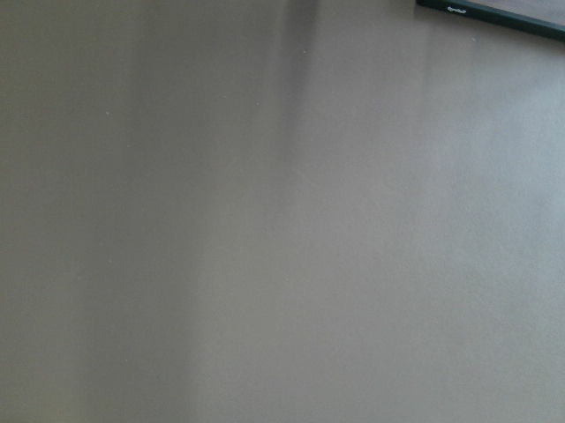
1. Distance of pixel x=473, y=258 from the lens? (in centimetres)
about 35.6 cm
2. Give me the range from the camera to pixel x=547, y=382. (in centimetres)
about 36.5 cm
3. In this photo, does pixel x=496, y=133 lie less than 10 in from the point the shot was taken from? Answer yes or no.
no
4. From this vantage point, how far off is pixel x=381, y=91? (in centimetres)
about 34.5 cm
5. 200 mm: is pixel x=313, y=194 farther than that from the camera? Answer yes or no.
yes
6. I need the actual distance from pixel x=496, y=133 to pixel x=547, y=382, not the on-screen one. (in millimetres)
about 229 mm
